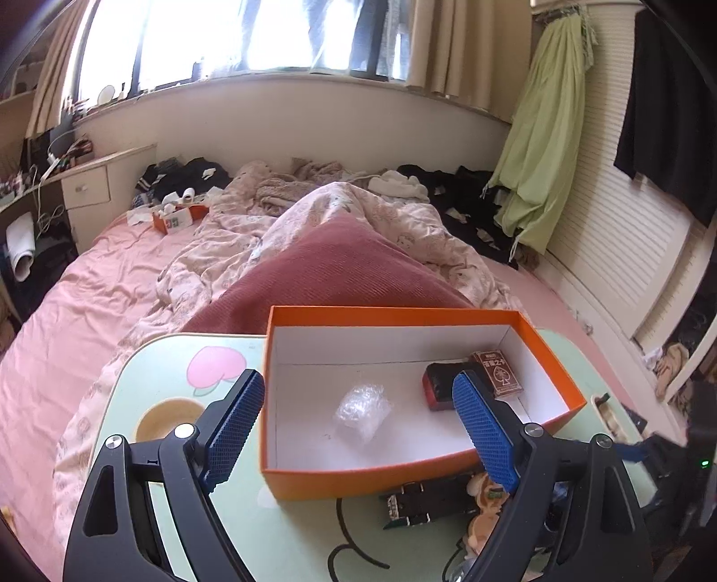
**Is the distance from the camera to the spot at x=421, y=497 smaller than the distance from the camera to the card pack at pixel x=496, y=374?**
yes

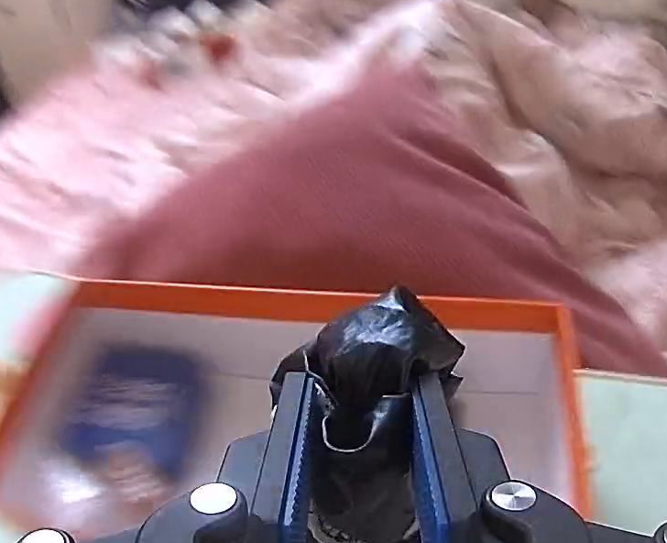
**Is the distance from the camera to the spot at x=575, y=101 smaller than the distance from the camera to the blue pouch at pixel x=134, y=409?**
no

